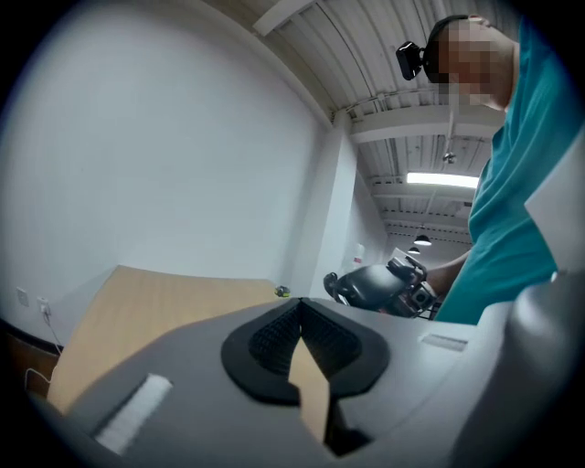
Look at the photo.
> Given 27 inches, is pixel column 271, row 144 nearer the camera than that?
No.
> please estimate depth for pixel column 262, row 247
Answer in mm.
Roughly 1016 millimeters from the viewpoint.
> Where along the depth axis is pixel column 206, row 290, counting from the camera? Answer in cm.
57.4 centimeters, roughly.
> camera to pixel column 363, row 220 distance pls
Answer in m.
Pixel column 363, row 220 sits about 2.608 meters away.
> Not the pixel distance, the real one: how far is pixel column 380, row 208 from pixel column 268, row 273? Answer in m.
About 3.974 meters, straight-line.
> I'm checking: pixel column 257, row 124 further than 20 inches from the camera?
Yes.
